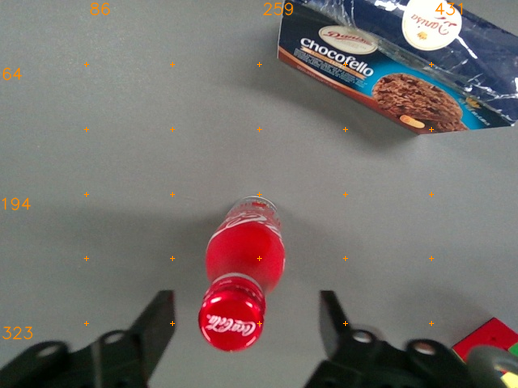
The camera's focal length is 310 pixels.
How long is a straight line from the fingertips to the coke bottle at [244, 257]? around 2.2 cm
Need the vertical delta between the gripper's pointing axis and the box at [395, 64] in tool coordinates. 13.1 cm up
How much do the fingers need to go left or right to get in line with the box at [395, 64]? 9.6 cm right
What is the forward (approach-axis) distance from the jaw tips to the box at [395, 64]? around 6.5 cm
